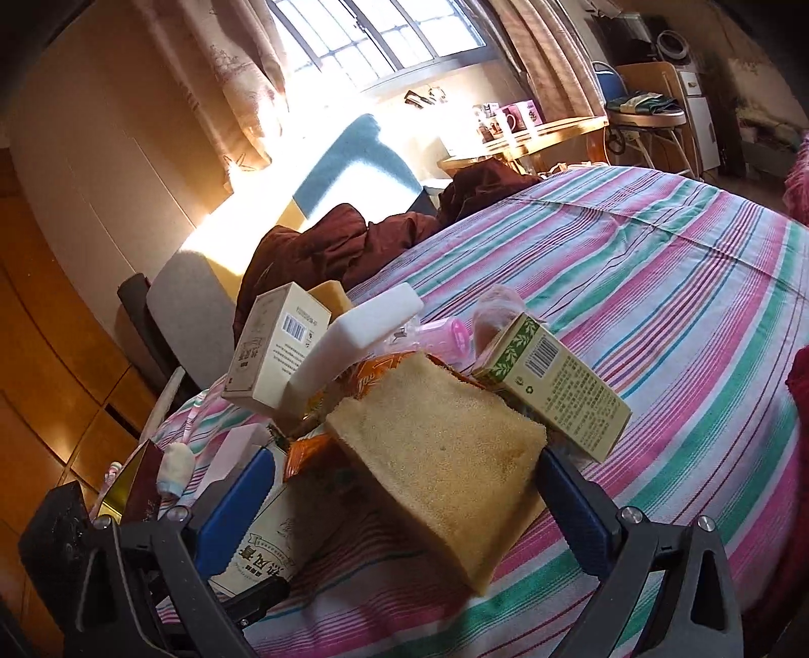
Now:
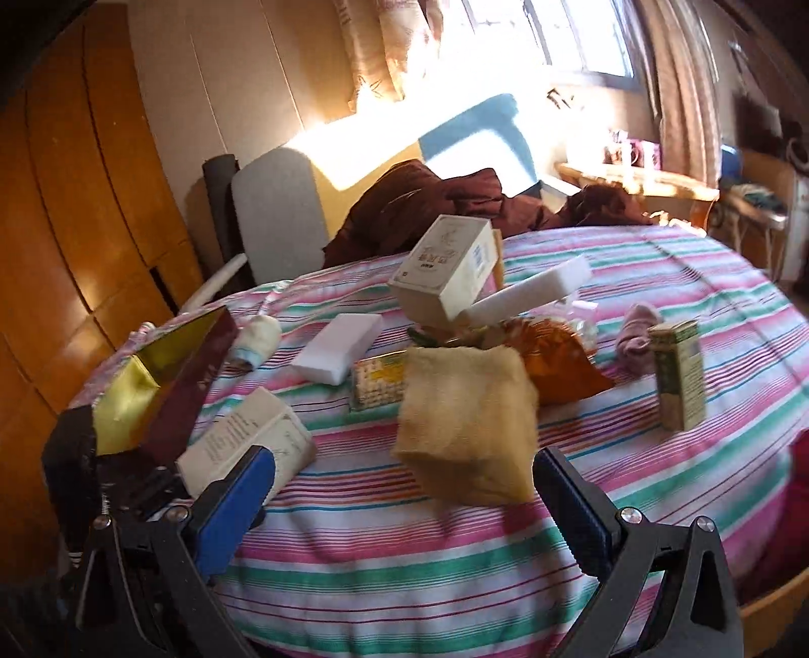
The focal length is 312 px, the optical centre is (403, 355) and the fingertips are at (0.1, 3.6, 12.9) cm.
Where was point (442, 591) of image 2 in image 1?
out of view
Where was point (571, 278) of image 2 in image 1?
[365, 325]
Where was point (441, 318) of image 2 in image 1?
[275, 411]
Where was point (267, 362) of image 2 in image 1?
[188, 487]
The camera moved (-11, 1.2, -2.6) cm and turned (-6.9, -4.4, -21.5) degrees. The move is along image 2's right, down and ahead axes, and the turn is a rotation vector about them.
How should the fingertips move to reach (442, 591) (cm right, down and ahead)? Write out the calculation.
Same point in image 1: out of view, so can't triangulate
Depth ≈ 13.0 cm
Right of the camera ≈ 2.1 cm
Down from the camera ≈ 12.5 cm
Offset = (right, down, depth) − fingertips = (2.1, 12.5, 13.0) − (0.1, 3.6, 12.9) = (2.0, 8.9, 0.1) cm
Between the fingers? no
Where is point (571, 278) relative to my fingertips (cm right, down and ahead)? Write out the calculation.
Same point in image 1: (365, 325)
Lens distortion: too large to triangulate
Depth ≈ 17.8 cm
Right of the camera ≈ 11.0 cm
Down from the camera ≈ -5.1 cm
Offset = (right, down, depth) − fingertips = (11.0, -5.1, 17.8) − (0.1, 3.6, 12.9) = (10.9, -8.7, 4.9) cm
Between the fingers? no
